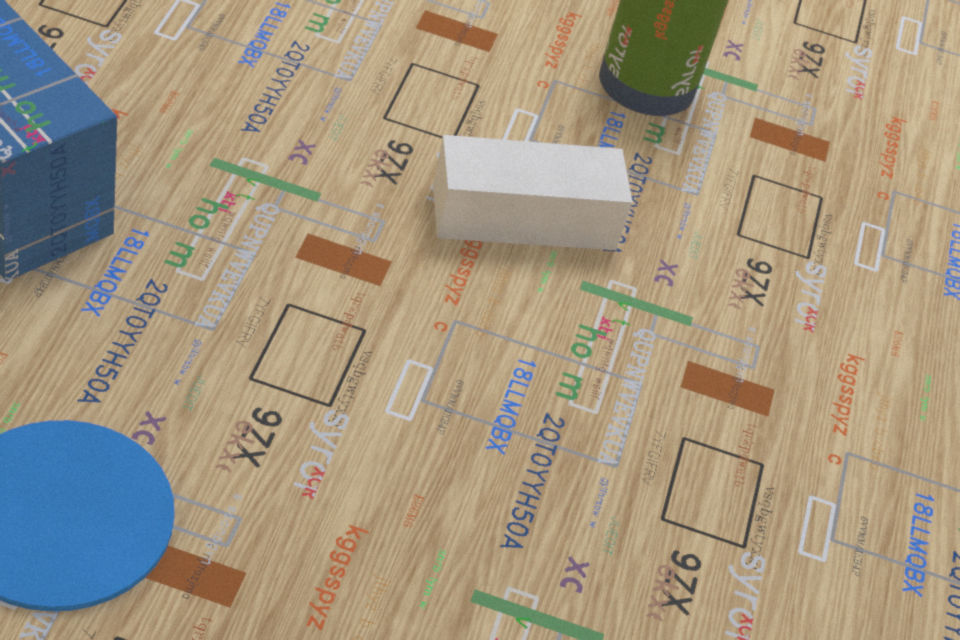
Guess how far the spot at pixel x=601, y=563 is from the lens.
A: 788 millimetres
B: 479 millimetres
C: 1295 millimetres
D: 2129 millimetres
A
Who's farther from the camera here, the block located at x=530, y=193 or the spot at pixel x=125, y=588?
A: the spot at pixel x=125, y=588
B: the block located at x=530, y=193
B
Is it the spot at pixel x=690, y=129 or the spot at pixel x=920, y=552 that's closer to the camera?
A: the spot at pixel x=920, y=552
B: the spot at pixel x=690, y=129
A
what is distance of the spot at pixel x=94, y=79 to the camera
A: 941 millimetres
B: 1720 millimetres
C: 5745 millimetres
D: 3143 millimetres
A
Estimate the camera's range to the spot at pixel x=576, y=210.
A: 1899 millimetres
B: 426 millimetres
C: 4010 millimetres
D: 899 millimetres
D
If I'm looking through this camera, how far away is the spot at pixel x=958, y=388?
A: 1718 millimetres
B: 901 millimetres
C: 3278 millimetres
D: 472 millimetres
B
